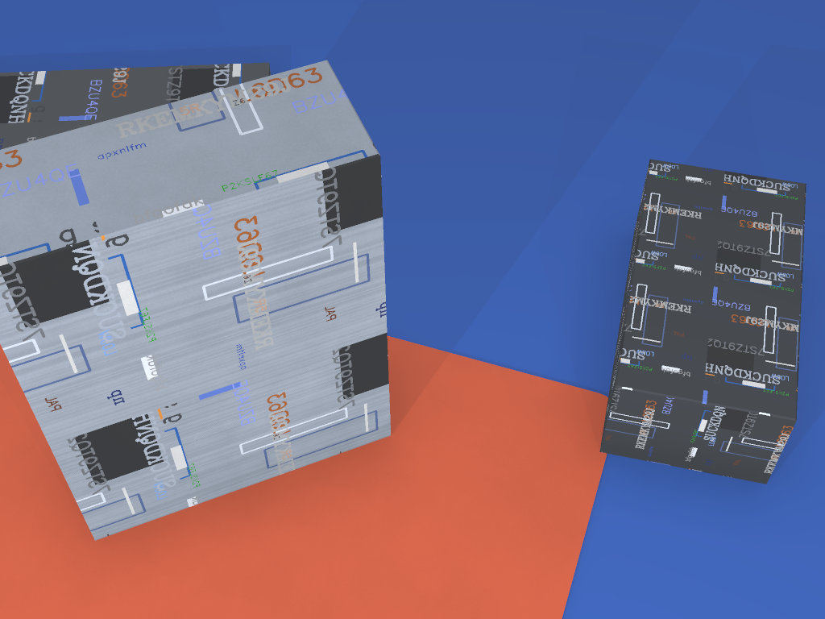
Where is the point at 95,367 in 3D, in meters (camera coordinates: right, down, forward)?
(-0.137, 0.025, 0.514)

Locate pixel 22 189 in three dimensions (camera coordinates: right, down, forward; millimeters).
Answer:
(-155, -48, 472)

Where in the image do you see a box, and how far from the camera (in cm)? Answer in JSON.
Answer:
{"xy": [198, 293], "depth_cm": 50.4}

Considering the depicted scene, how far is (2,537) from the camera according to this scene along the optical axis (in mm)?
621

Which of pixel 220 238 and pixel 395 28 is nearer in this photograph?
pixel 220 238

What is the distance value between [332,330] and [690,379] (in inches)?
7.27

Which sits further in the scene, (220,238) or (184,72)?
(184,72)

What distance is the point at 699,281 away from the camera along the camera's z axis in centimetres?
63.9

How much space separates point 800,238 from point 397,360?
23.6cm

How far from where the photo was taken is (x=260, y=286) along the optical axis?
516 millimetres

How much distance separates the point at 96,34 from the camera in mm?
868

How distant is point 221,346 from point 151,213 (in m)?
0.093

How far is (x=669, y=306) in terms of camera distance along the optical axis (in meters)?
0.629

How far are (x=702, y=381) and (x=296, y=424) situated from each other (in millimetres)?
208

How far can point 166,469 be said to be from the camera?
0.595 m

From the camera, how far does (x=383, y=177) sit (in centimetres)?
77.9

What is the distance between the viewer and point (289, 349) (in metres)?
0.559

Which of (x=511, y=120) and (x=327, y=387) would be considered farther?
(x=511, y=120)
